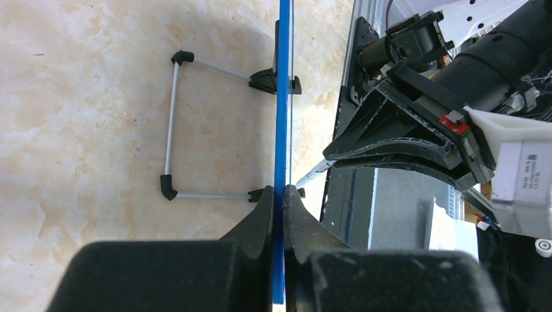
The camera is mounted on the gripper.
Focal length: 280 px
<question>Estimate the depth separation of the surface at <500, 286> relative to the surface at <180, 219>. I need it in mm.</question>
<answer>648</answer>
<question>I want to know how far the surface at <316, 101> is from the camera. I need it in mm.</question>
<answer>449</answer>
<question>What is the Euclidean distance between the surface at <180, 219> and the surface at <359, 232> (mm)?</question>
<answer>304</answer>
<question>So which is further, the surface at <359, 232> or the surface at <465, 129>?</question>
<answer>surface at <359, 232></answer>
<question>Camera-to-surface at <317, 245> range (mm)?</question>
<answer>77</answer>
